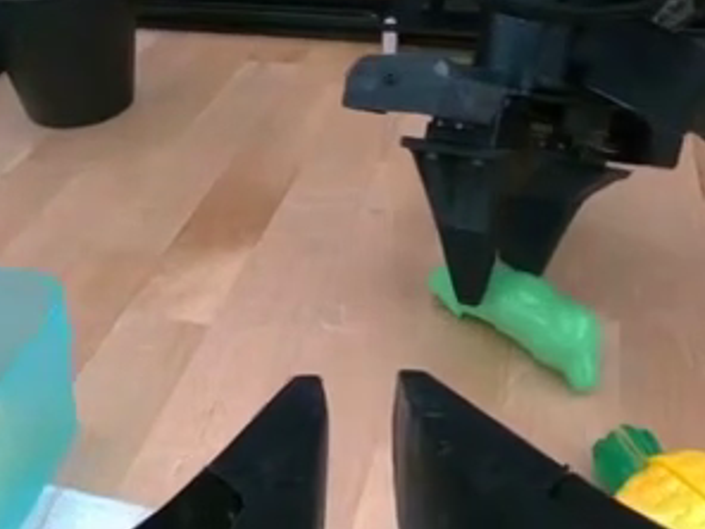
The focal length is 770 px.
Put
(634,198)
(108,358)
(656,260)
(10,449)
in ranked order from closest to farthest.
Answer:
(10,449) < (108,358) < (656,260) < (634,198)

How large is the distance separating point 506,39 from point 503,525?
0.910ft

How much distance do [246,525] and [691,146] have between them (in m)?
0.514

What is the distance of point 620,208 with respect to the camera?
458mm

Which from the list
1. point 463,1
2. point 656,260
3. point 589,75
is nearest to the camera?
point 589,75

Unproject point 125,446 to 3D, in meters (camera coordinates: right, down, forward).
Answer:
(-0.095, 0.076, 0.312)

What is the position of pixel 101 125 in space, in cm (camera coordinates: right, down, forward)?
(-18.2, -10.1, 54.5)

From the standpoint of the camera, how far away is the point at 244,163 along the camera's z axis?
50.0 centimetres

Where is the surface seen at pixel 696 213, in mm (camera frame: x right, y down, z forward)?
(191, -28, 453)

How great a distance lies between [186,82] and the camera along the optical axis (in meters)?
0.604

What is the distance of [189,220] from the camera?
1.471 ft

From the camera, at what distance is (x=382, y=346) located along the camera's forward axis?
0.363 metres

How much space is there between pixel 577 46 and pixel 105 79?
13.65 inches

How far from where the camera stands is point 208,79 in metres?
0.604

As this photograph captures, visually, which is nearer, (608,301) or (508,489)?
(508,489)

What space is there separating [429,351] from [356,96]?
0.123m

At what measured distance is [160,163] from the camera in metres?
0.500

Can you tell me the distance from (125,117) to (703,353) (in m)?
0.405

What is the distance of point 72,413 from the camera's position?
12.17 inches

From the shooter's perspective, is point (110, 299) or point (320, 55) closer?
point (110, 299)

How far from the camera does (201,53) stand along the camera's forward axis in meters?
0.649

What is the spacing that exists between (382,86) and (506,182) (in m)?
0.069

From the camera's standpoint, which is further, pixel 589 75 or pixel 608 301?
pixel 608 301
